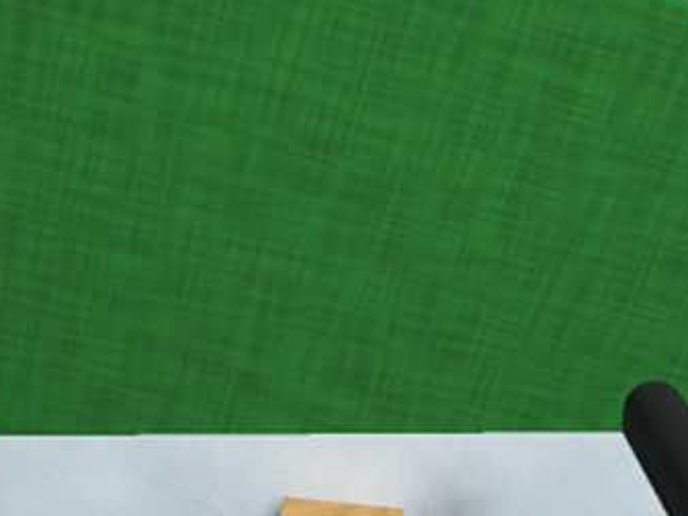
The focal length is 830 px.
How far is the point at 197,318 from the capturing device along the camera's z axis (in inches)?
7.14

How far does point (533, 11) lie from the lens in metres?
0.158

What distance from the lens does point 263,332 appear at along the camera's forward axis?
0.600 feet

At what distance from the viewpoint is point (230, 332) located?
18.3 centimetres

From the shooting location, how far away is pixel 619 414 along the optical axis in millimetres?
192

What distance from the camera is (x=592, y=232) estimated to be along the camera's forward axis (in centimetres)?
17.6

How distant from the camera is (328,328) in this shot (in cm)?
18.3

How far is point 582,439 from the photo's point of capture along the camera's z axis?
0.635 feet
